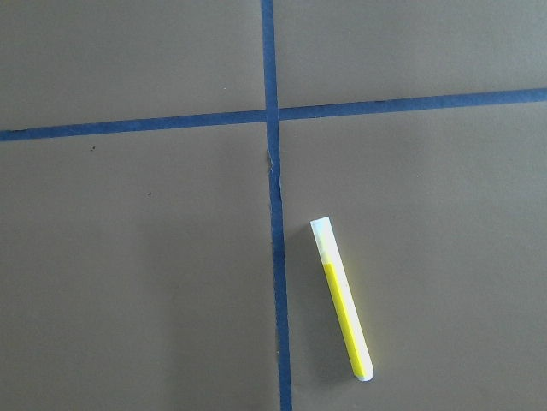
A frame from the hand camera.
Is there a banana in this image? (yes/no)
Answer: no
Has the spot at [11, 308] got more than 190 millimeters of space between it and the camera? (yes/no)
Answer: yes
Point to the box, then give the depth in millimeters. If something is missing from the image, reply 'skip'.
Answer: skip
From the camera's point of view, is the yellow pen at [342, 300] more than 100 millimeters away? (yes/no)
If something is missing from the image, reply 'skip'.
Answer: yes
